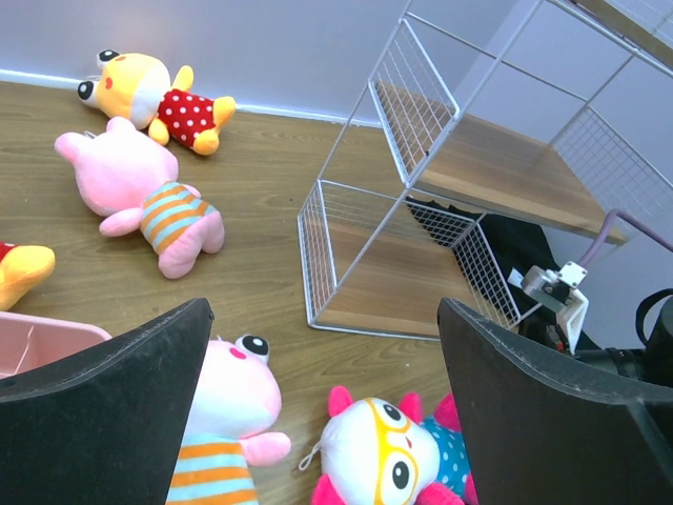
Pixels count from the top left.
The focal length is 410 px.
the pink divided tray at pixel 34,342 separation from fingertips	29.3cm
